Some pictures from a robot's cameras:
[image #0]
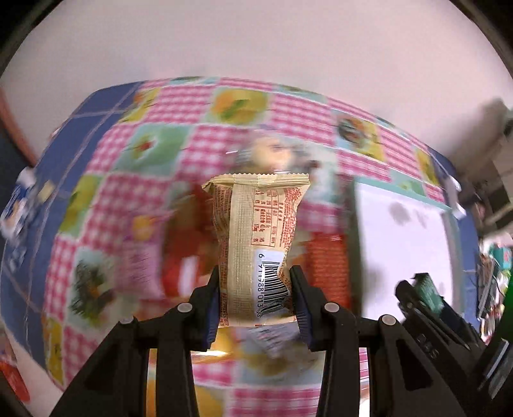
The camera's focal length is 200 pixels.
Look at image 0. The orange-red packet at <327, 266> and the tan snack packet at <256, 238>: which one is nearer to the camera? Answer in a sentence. Of the orange-red packet at <327, 266> and the tan snack packet at <256, 238>, the shallower in depth is the tan snack packet.
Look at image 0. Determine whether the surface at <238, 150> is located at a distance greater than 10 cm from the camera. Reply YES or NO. YES.
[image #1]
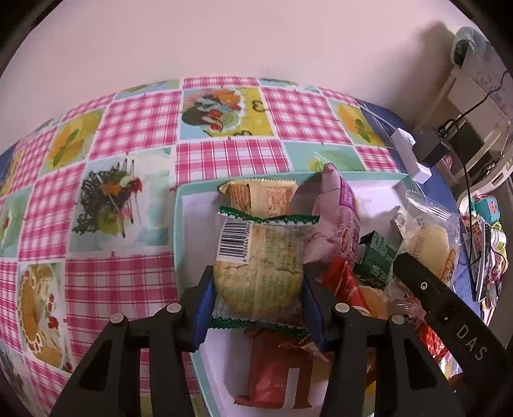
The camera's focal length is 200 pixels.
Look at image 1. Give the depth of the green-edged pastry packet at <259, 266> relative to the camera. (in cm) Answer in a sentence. The camera is separated from the green-edged pastry packet at <259, 266> by 10.4 cm.
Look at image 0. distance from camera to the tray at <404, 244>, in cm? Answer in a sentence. Judging by eye, the tray at <404, 244> is 25.1 cm from the camera.
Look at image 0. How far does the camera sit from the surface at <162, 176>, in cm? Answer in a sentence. The surface at <162, 176> sits 25.8 cm from the camera.
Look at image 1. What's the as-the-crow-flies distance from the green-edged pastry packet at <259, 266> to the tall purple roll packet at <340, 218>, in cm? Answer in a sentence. The distance separating the green-edged pastry packet at <259, 266> and the tall purple roll packet at <340, 218> is roughly 7.3 cm.
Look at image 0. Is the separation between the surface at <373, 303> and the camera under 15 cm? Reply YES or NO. NO.
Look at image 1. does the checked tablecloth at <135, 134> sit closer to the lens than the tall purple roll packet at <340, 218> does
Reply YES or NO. NO.
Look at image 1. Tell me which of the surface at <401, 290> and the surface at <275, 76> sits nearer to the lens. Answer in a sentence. When the surface at <401, 290> and the surface at <275, 76> are compared by distance to the camera, the closer is the surface at <401, 290>.
